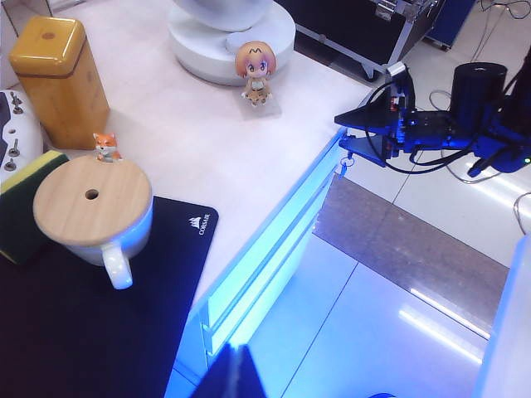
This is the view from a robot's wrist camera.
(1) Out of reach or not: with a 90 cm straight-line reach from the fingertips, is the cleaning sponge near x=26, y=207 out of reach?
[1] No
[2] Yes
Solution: [1]
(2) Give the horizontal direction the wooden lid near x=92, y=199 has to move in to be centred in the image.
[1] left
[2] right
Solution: [2]
